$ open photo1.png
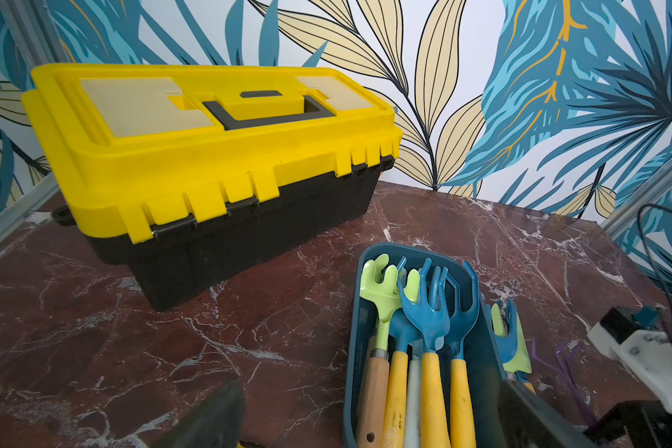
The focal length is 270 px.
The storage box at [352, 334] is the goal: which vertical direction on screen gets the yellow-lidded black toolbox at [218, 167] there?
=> down
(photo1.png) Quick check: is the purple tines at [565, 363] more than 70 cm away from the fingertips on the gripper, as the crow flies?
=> no
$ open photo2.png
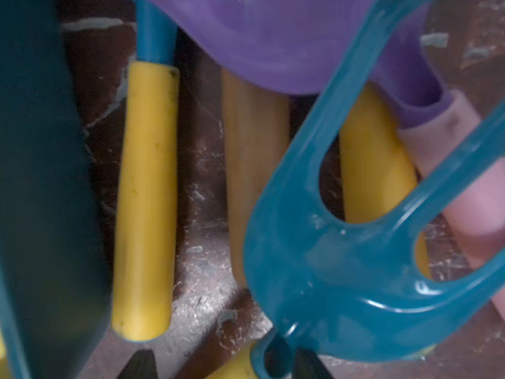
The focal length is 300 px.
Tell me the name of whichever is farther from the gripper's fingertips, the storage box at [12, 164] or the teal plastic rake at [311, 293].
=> storage box
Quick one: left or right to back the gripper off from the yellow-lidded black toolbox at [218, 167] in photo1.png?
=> right
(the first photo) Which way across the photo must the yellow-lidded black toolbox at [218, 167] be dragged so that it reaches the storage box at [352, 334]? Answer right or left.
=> right
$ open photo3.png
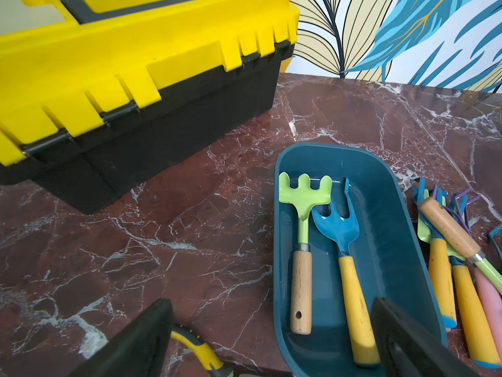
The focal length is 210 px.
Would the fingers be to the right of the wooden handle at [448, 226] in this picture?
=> no
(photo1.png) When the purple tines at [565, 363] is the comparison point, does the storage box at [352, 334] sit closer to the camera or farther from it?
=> closer
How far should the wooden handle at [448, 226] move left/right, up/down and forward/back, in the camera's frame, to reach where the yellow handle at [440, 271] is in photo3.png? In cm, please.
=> left: 2.7; down: 4.7; back: 2.0
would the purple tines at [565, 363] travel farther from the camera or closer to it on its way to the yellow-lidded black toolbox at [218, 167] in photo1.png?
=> closer
